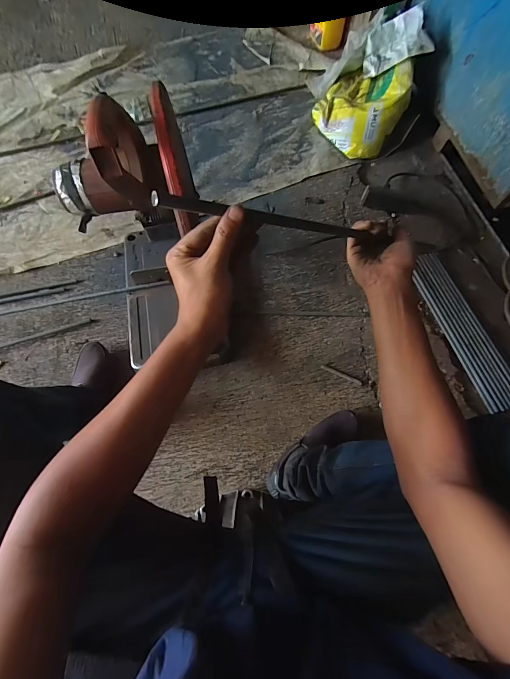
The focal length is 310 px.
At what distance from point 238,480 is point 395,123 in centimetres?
133.7

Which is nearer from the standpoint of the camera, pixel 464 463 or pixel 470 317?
pixel 464 463

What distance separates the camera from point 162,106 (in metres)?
0.50

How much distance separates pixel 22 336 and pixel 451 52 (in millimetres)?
1693

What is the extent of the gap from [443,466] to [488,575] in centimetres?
12.0

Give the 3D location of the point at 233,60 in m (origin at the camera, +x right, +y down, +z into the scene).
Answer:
(-0.099, -1.255, 1.409)

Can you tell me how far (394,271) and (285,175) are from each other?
0.93 m

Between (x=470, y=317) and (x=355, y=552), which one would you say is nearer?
(x=355, y=552)

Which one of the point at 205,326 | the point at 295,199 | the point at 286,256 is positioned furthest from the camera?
the point at 295,199

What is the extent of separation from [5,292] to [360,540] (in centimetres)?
112.8

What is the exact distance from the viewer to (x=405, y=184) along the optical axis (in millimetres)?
1190

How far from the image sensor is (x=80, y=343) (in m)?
0.89

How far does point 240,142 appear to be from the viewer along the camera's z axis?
122.8 centimetres

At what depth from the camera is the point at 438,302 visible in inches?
37.38

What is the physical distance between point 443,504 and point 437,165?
52.65 inches

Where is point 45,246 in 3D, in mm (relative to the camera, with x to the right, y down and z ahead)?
(-681, -304, 1022)

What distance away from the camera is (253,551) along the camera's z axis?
0.40 meters

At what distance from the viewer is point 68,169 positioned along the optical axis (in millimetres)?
608

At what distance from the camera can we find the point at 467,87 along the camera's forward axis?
3.508 ft

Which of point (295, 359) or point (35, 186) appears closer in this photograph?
point (295, 359)

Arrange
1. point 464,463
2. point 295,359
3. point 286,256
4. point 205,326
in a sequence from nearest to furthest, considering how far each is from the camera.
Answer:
point 205,326
point 464,463
point 295,359
point 286,256

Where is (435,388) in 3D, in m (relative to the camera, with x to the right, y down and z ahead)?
(0.213, 0.058, 0.371)

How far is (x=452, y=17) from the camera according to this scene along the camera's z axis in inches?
42.13
